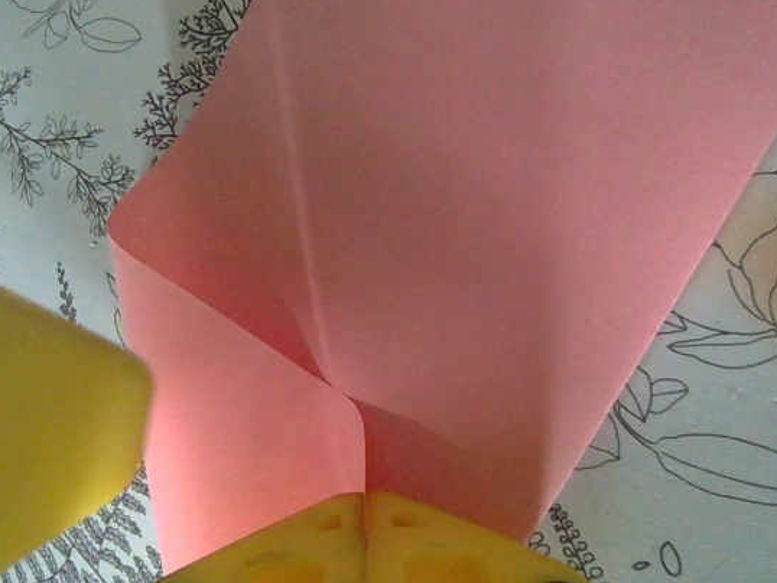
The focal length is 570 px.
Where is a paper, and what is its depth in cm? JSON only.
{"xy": [497, 221], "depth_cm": 9.1}
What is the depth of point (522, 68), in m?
0.091
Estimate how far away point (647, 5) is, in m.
0.084
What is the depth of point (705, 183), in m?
0.080
